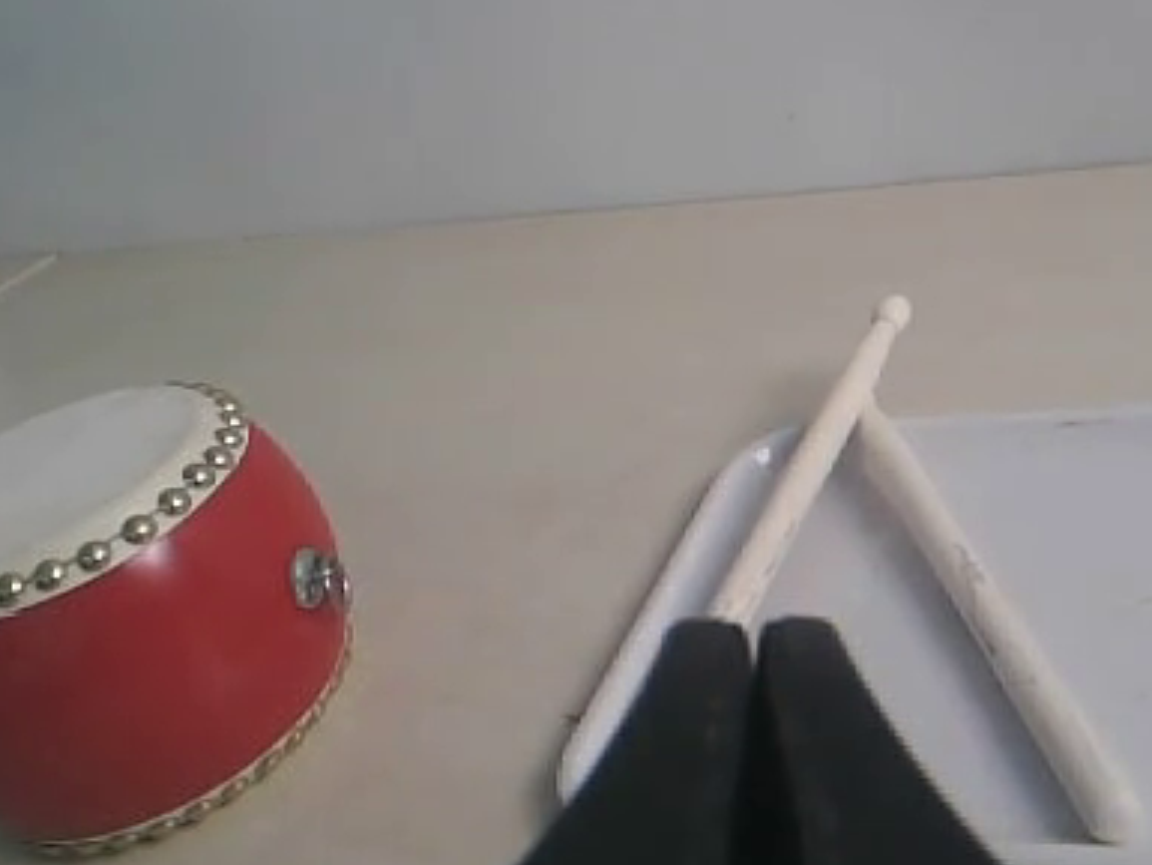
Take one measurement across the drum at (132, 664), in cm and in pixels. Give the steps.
Actual size ≈ 14.5 cm
Opposite edges: (14, 426), (206, 811)
Apparent size = √((206 − 14)² + (811 − 426)²) = 430 px
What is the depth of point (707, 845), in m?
0.082
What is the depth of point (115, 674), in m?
0.418
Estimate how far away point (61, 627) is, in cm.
41.2
